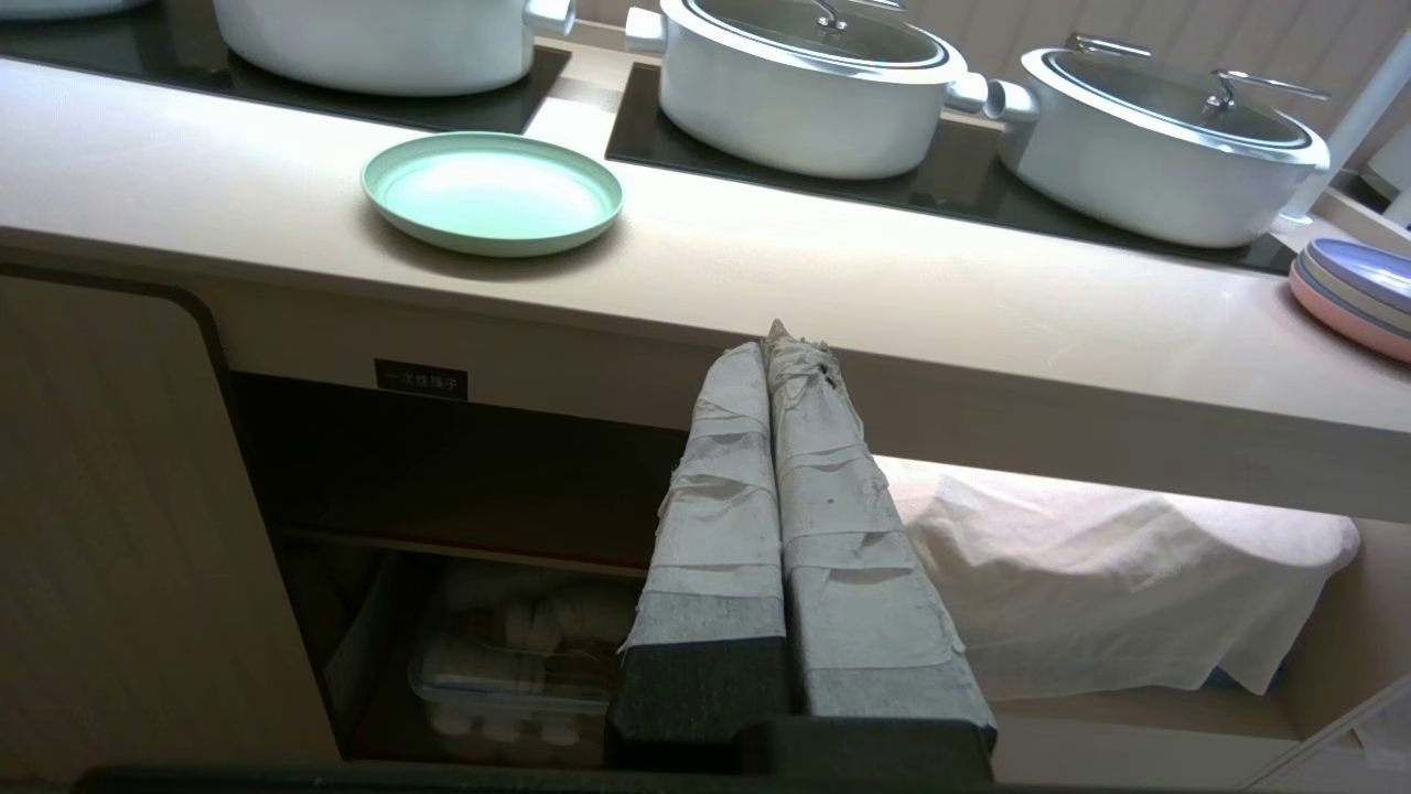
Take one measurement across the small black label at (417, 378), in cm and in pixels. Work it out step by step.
Actual size ≈ 6.8 cm
Opposite edges: (376, 373), (467, 386)
Size in pixels = √((467 − 376)² + (386 − 373)²) = 92 px
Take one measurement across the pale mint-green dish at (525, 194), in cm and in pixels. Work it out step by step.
Actual size ≈ 19.6 cm
Opposite edges: (367, 194), (622, 194)
Size in pixels = 622 − 367 = 255 px
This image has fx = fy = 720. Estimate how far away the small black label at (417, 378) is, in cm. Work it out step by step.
Depth = focal length × actual size / size in pixels = 720 × 6.8 / 92 = 53.2 cm
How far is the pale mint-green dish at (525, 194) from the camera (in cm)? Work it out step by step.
Depth = focal length × actual size / size in pixels = 720 × 19.6 / 255 = 55.3 cm
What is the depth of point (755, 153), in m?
0.747
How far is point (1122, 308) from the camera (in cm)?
64.8
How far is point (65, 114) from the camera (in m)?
0.585
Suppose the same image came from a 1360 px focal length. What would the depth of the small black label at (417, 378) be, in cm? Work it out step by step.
Depth = focal length × actual size / size in pixels = 1360 × 6.8 / 92 = 100.5 cm
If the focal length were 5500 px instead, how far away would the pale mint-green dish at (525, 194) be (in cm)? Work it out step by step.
Depth = focal length × actual size / size in pixels = 5500 × 19.6 / 255 = 422.7 cm
